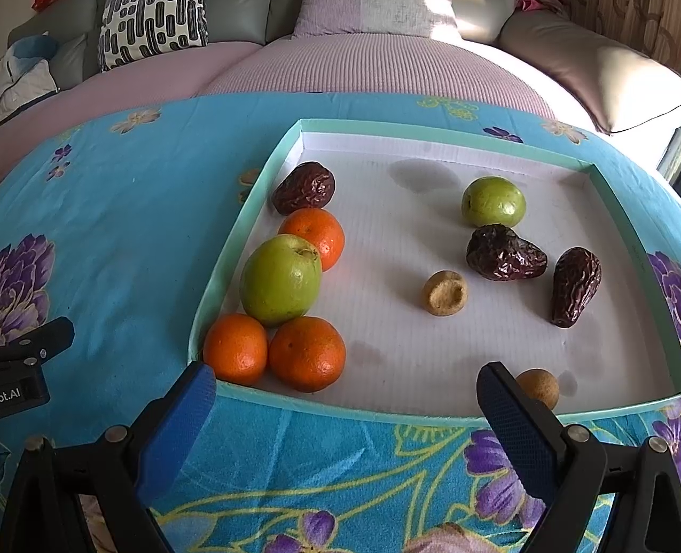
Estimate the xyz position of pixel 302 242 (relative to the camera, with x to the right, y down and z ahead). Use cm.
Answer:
(-1.8, -1.7, 15.7)

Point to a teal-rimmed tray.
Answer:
(628, 247)

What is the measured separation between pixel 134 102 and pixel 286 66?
305 mm

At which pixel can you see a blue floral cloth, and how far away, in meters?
(121,204), 0.256 meters

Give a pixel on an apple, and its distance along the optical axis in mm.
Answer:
[280,278], 147 mm

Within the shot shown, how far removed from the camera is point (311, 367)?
0.454 ft

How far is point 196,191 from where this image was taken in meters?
0.261

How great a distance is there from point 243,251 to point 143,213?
0.425 ft

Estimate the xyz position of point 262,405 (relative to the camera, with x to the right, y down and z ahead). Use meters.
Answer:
(-0.039, 0.065, 0.153)

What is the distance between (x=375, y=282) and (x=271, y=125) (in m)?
0.237

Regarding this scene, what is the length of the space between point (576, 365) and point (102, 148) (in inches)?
21.45

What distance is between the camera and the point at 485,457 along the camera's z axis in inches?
5.15

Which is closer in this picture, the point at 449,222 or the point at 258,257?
the point at 258,257

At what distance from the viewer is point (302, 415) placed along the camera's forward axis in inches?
5.93

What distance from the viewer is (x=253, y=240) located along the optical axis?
0.680 feet

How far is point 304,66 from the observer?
18.14 inches

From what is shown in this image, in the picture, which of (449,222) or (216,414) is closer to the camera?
(216,414)

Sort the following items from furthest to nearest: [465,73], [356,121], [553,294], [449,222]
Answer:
[465,73], [356,121], [449,222], [553,294]

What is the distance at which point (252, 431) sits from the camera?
0.471 ft

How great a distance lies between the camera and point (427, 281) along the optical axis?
178 mm
